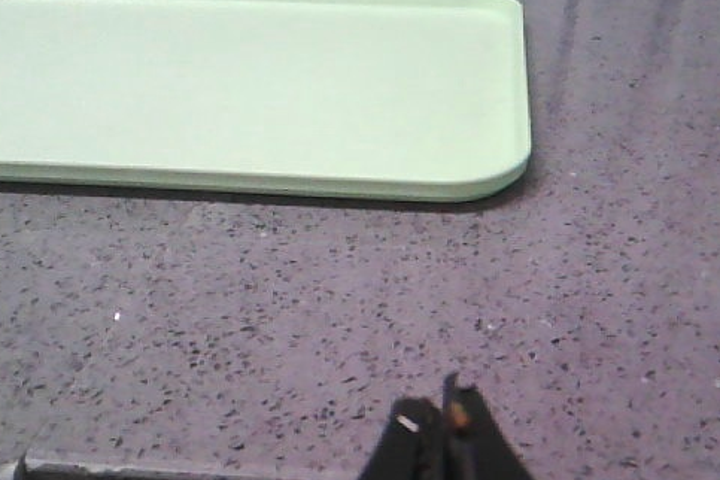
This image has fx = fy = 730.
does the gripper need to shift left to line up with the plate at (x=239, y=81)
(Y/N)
Y
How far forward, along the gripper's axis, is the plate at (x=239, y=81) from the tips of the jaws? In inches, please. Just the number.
11.5
